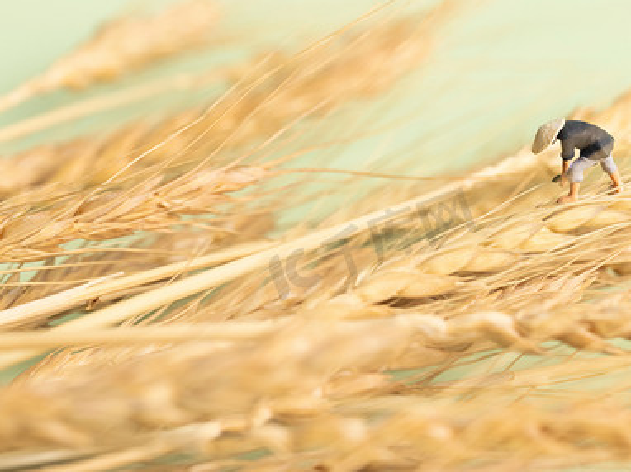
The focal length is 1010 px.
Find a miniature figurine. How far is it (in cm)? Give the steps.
Position in the image: (587, 147)
Edge pixels: (544, 124), (621, 190)
Size in pixels = sqrt((621 - 544)**2 + (190 - 124)**2) = 101 px
Actual size ~ 1.6 cm
Depth = focal length * actual size / size in pixels = 1010 * 1.6 / 101 = 16.0 cm
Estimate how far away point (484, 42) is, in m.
0.225
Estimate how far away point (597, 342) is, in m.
0.140
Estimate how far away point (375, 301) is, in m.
0.153
